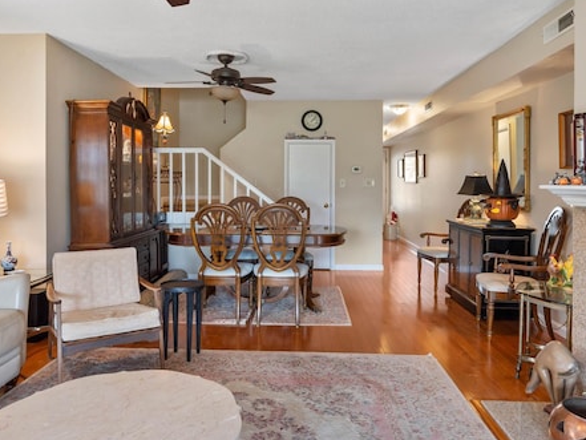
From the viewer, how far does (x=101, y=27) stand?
3.37m

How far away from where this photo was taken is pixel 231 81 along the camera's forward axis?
13.0 feet

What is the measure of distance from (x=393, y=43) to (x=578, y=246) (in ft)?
7.44

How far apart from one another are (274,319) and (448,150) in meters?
3.96

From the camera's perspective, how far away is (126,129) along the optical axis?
4.34m

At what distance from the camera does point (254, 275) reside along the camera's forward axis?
420 cm

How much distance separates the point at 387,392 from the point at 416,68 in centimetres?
339

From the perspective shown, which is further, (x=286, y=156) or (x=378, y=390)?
(x=286, y=156)

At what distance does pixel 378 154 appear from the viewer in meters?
6.43

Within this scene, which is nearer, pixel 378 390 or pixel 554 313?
pixel 378 390

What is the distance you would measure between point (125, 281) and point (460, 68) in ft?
12.9

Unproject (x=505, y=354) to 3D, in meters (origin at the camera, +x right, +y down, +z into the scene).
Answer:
(1.61, 1.01, 3.29)

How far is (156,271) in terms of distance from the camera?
5.16 metres

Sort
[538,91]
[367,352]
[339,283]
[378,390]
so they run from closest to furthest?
[378,390] → [367,352] → [538,91] → [339,283]

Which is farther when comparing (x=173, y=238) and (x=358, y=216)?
(x=358, y=216)

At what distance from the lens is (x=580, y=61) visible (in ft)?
7.91

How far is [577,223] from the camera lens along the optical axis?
2.46m

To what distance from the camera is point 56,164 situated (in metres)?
3.79

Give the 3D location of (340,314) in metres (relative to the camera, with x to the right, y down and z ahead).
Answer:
(0.47, 0.92, 4.22)

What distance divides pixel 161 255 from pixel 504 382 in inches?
156

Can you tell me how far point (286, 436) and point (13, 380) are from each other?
6.07ft

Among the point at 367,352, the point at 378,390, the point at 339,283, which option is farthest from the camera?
the point at 339,283

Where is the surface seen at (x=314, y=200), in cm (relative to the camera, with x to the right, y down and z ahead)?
(33, -32, 654)
